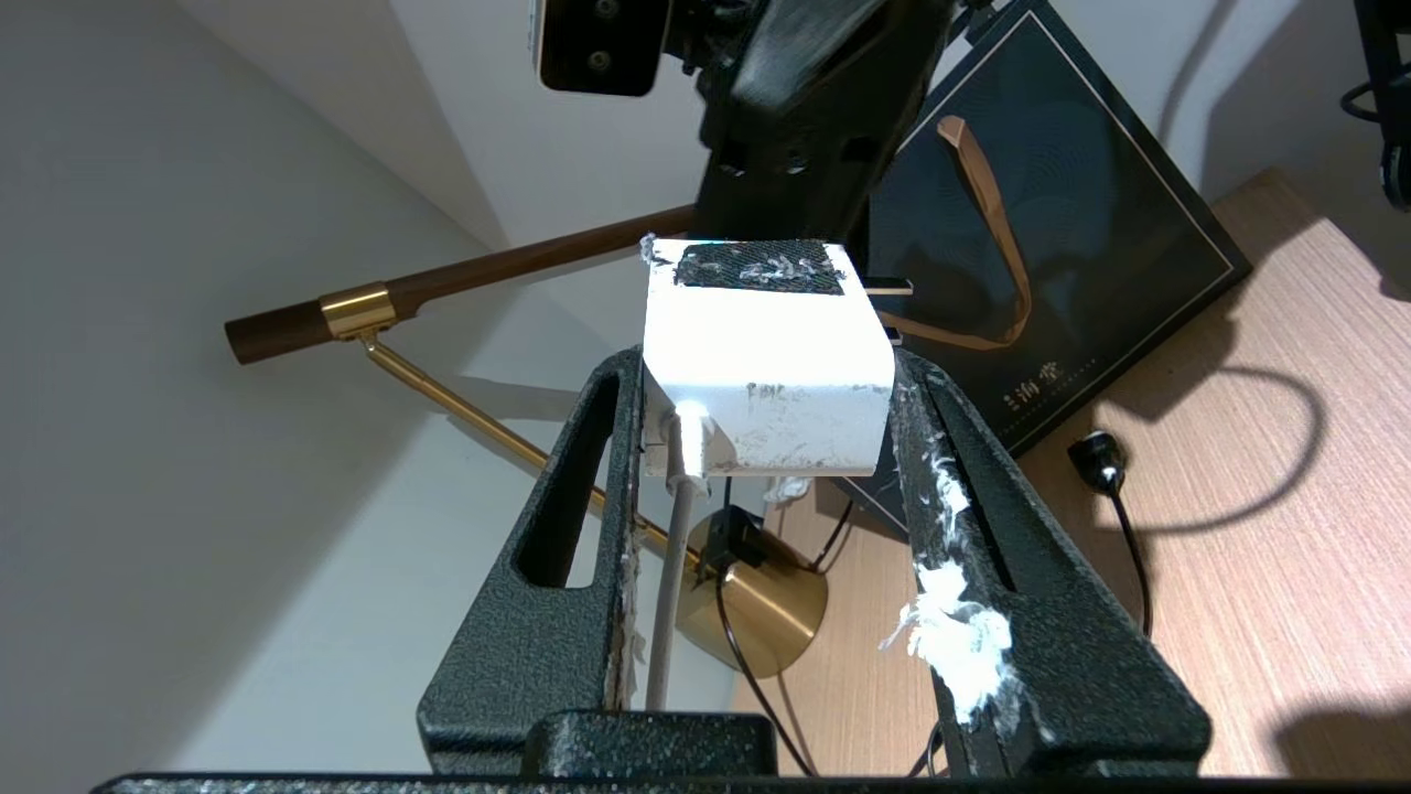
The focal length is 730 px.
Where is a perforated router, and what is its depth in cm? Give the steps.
Pixel: (766, 349)
Edges: (644, 356), (893, 356)
Size in the image = 893 - 644 = 249 px
Physical size ~ 4.6 cm
Distance = focal length * physical size / size in the image = 730 * 4.6 / 249 = 13.5 cm
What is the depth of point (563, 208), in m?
0.671
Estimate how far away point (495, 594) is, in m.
0.088
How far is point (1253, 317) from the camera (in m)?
0.459
